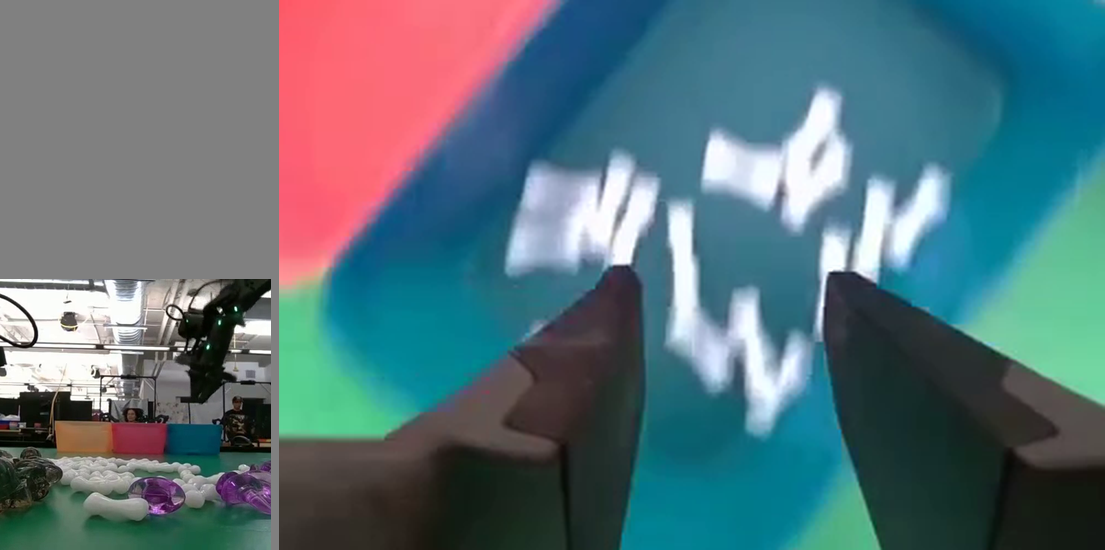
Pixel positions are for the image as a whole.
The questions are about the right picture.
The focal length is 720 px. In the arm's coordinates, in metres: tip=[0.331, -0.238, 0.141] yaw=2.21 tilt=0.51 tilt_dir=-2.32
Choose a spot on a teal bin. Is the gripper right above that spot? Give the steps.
Teal bin: pixel (1062, 53)
Going straight down, the gripper lands at: (738, 289)
Offset right in the image ≈ 0.086 m
Offset up in the image ≈ 0.062 m
Image right, in the arm's axes = (cos(yaw), sin(yaw)) = (cos(2.21), sin(2.21)) = (-0.597, 0.803)
Image up, in the arm's axes = (-sin(yaw), cos(yaw)) = (-0.803, -0.597)
Move = offset right × image right + offset up × image up = 0.086 × (-0.597, 0.803) + 0.062 × (-0.803, -0.597) = (-0.101, 0.032) m
Goal = tip + move = (0.331, -0.238) + (-0.101, 0.032) = (0.230, -0.206) m
Length of the move = √((-0.101)² + 0.032²) = 0.106 m
Lined up (within 0.02 m)? 0.106 ≥ 0.02, so no
